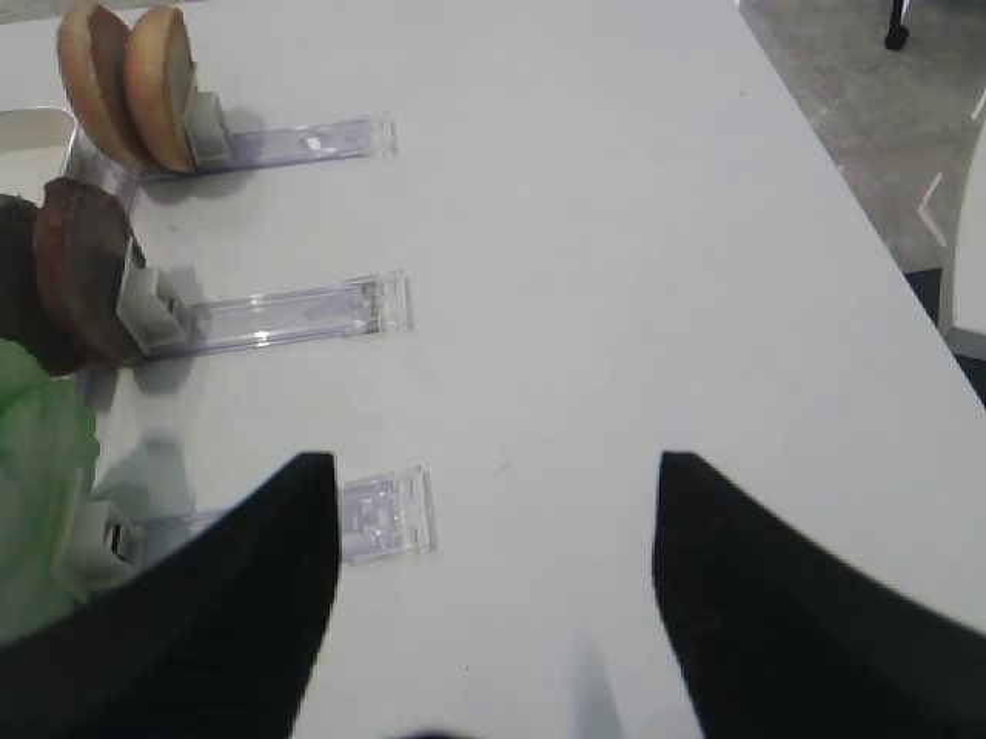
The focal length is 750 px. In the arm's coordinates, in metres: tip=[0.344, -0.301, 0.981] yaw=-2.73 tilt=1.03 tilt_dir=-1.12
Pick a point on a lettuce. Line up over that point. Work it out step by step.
Lettuce: at (39, 464)
Going straight down, the gripper lands: below the picture
Offset right in the picture ≈ -0.176 m
Offset up in the picture ≈ 0.080 m
Picture right, in the arm's axes = (cos(yaw), sin(yaw)) = (cos(-2.73), sin(-2.73)) = (-0.916, -0.400)
Picture up, in the arm's axes = (-sin(yaw), cos(yaw)) = (0.400, -0.916)
Move = offset right × picture right + offset up × picture up = -0.176 × (-0.916, -0.400) + 0.080 × (0.400, -0.916) = (0.193, -0.003) m
Target = tip + move = (0.344, -0.301) + (0.193, -0.003) = (0.537, -0.304) m
Length of the move = √(0.193² + (-0.003)²) = 0.193 m
Lined up before moving (within 0.02 m)? 0.193 ≥ 0.02, so no
